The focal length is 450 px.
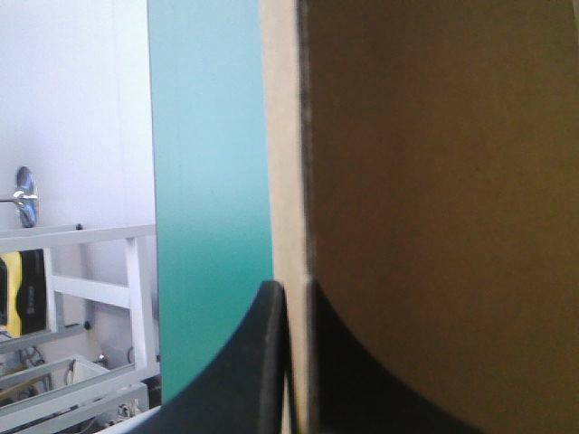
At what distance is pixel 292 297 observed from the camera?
10.3 cm

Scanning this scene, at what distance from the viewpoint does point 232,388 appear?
0.07 meters

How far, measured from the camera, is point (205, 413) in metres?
0.06

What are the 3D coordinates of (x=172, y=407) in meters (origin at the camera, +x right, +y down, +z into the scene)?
(-0.016, 0.031, 0.065)

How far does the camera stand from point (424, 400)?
65mm

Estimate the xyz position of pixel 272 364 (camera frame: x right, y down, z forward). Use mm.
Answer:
(-2, 29, 77)

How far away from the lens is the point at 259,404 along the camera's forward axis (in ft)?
0.21

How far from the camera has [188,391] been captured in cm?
6.9

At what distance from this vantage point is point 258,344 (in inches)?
3.29

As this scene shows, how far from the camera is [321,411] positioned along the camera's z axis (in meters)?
0.06

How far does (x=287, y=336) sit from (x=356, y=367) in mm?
28

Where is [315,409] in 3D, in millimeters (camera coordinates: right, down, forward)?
(4, 30, 64)

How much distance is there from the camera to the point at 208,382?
0.07m

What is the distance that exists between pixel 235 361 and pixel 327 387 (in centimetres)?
1.8
